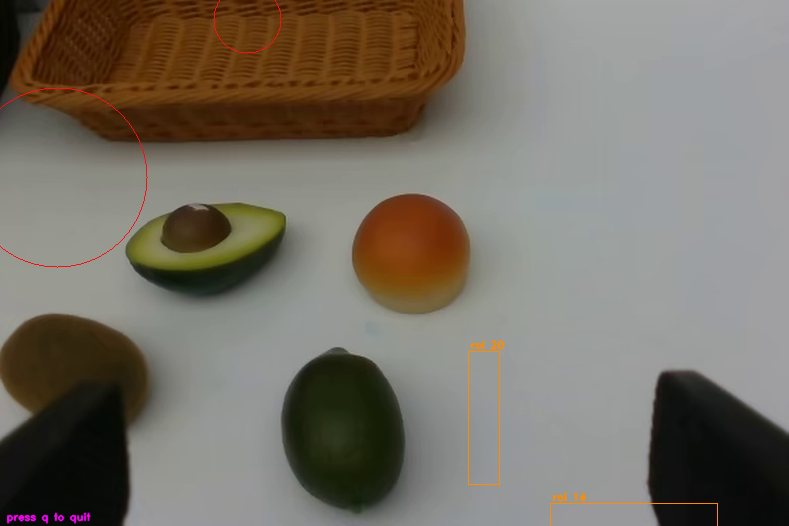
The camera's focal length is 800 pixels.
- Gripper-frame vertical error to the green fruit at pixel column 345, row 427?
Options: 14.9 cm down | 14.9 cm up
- 14.9 cm down
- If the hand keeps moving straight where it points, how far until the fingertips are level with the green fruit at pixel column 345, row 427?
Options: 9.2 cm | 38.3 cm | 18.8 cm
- 18.8 cm
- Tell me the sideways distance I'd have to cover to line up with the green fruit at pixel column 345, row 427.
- 0.7 cm to the left
